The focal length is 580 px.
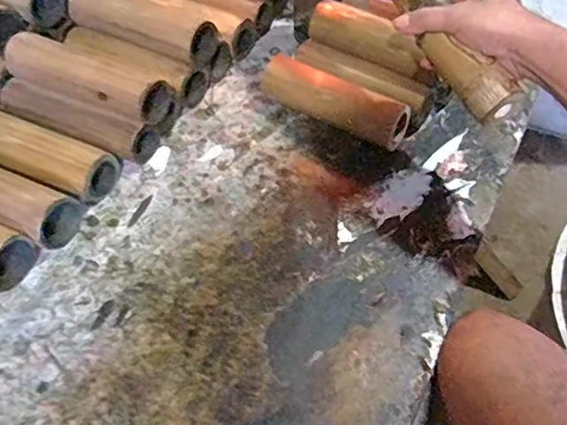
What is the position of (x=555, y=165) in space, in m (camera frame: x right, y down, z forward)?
(0.559, -0.096, 1.127)

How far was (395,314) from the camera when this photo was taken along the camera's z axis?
532mm

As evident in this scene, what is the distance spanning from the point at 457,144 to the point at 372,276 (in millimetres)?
218

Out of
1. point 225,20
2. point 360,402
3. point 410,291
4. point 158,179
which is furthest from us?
point 225,20

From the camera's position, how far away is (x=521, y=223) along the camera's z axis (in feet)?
3.69

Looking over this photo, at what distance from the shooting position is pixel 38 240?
57.9cm

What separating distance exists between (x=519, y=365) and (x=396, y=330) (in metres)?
0.12

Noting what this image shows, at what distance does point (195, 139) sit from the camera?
2.295ft

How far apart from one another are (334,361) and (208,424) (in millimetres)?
115

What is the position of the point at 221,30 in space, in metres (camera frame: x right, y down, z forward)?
(-0.076, -0.232, 0.747)

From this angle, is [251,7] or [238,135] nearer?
[238,135]

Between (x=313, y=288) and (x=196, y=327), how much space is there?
113 mm

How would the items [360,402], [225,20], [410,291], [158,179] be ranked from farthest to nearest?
[225,20] → [158,179] → [410,291] → [360,402]

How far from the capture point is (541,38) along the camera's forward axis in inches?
17.71

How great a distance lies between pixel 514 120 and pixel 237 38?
37.0cm

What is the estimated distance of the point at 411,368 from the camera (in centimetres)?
49.6

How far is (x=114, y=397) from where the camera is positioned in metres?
0.50

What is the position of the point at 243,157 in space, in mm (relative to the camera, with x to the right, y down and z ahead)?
(-44, -64, 680)

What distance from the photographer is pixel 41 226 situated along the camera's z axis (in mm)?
579

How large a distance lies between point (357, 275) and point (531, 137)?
0.76 m

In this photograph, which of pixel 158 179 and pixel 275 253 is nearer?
pixel 275 253

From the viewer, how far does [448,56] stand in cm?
50.8

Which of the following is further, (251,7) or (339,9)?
(251,7)
